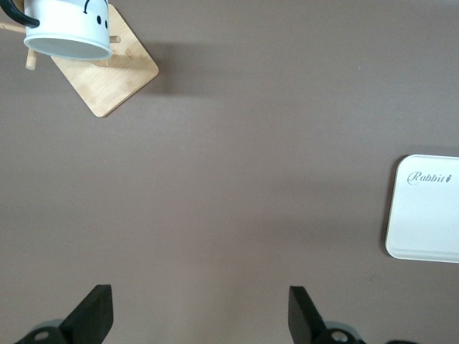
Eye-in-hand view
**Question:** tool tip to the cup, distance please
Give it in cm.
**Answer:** Around 32.2 centimetres.

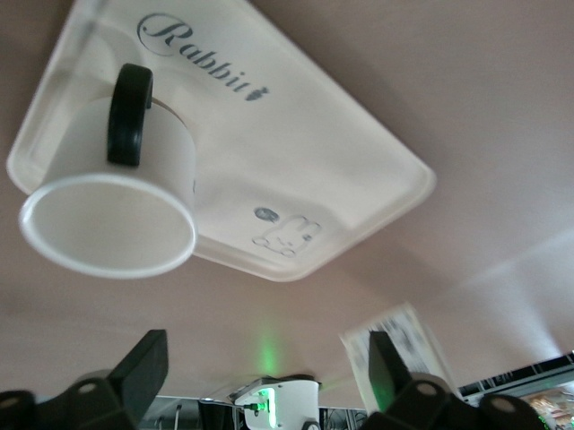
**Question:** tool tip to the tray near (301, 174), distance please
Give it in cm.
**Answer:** Around 17.2 centimetres.

